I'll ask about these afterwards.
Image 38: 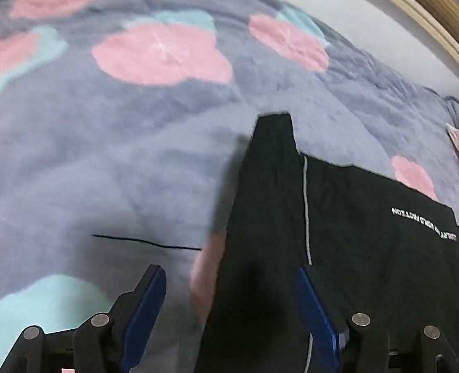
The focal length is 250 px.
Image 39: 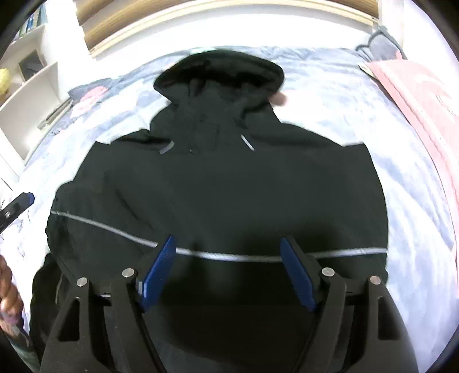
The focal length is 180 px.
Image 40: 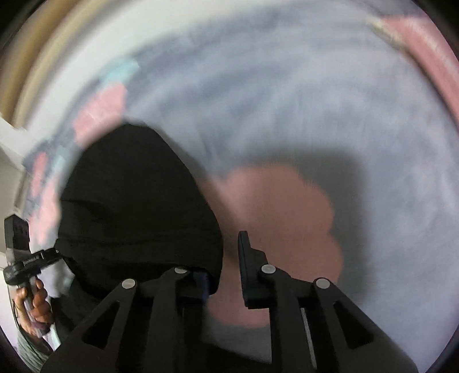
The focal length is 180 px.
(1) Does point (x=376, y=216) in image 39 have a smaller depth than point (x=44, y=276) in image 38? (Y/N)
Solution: Y
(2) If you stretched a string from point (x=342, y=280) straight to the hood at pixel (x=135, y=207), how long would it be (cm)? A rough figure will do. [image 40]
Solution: 19 centimeters
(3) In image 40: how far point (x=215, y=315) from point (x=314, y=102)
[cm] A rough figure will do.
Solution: 22 centimeters
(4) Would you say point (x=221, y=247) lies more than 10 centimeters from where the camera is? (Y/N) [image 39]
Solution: Y
